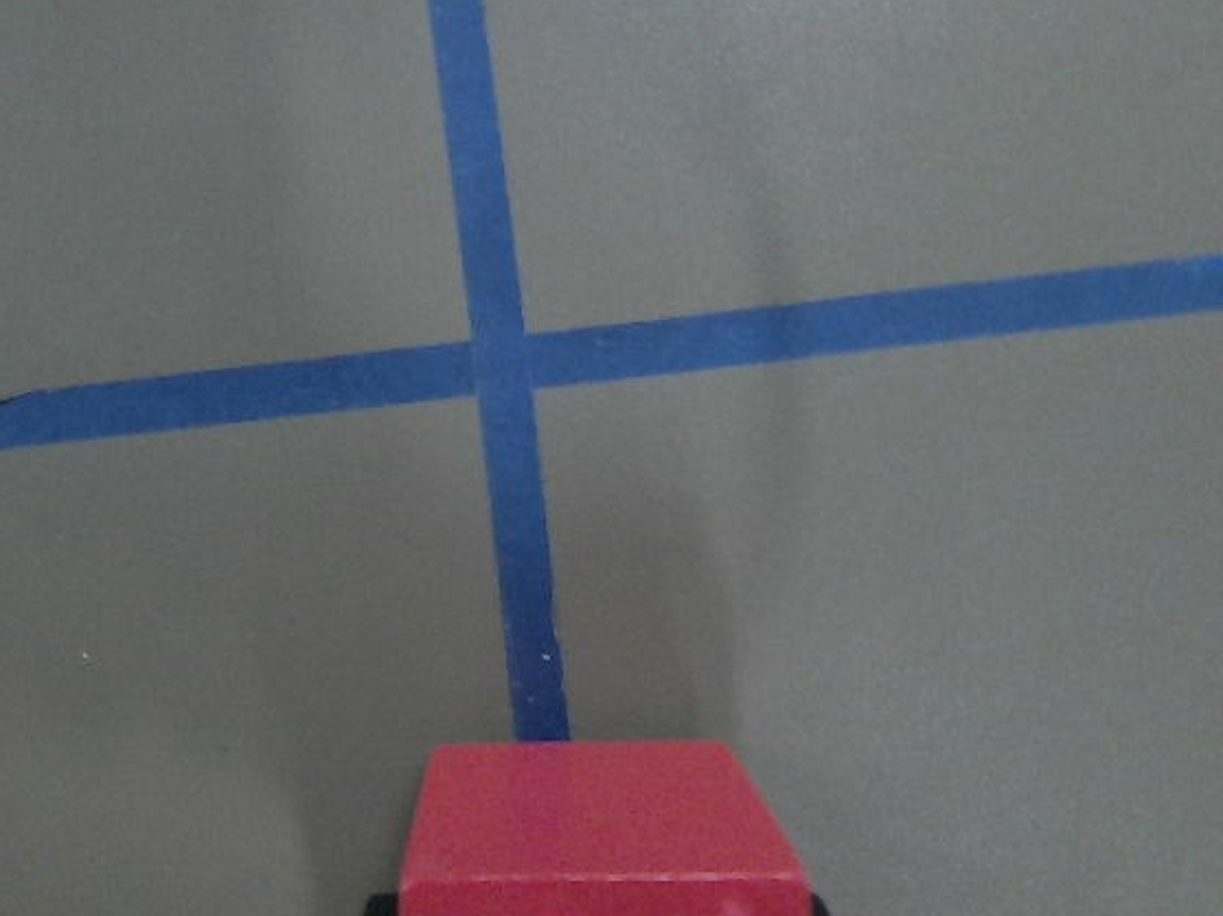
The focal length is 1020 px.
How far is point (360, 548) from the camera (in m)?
0.19
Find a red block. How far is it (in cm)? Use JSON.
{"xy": [636, 827], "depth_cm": 14.2}
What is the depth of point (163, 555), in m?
0.19
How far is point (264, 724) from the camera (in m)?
0.19
